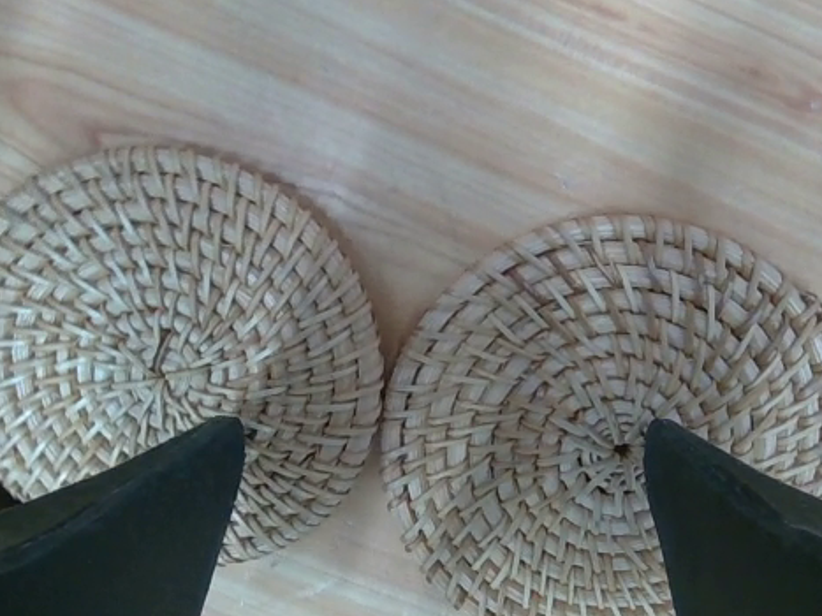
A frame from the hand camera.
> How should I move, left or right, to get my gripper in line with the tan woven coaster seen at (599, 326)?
The tan woven coaster seen at (599, 326)? right.
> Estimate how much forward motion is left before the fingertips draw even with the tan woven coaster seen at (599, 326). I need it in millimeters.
Something like 17mm.
